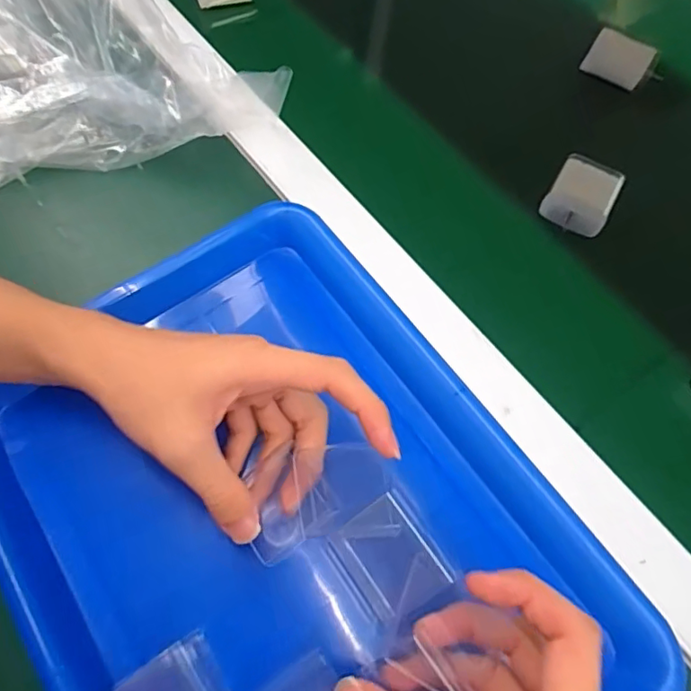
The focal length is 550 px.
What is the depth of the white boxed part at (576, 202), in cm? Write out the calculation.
Edge pixels: (596, 164), (566, 231)
Physical size ≈ 5.3 cm
Apparent size = √((596 − 566)² + (231 − 164)²) = 73 px
Distance from the camera = focal length × physical size / apparent size = 550 × 5.3 / 73 = 39.9 cm
